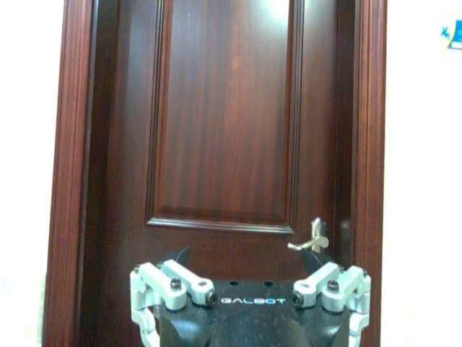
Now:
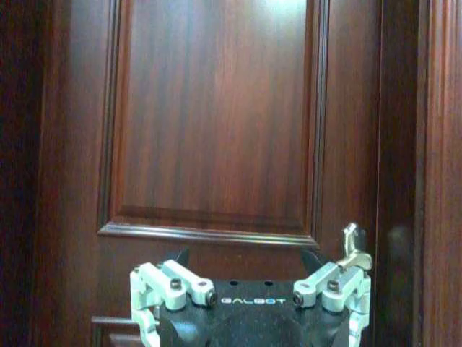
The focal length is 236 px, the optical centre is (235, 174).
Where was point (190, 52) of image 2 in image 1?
[207, 99]
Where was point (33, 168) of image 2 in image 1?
[104, 179]
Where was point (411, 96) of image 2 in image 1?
[351, 132]
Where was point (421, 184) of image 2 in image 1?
[355, 188]
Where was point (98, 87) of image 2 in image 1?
[145, 123]
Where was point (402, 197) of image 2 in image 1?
[346, 196]
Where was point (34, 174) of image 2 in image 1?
[105, 183]
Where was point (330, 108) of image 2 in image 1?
[302, 136]
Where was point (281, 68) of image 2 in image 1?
[269, 109]
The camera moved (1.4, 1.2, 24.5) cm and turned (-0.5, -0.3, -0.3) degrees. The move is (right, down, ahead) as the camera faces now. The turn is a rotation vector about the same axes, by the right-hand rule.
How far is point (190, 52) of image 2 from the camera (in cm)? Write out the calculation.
Same point in image 1: (207, 99)
Lens distortion: small, but non-square pixels can throw off triangulation
Estimated depth: about 52.3 cm
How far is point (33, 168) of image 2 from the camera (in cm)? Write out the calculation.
Same point in image 1: (104, 179)
Lens distortion: small
Corrected for the turn = (104, 179) rotated by (0.5, 0.3, 0.3) degrees = (106, 176)
Parallax in x = 106 - 33 = 73 px
Pixels from centre = 106 - 235 = -129 px
Depth = (focal length * move right - pixels from centre * move ahead) / parallax = (236 * 1.4 - (-129) * 24.5) / 73 = (330.4 - (-3160.5)) / 73 = 3490.9 / 73 = 47.8 cm
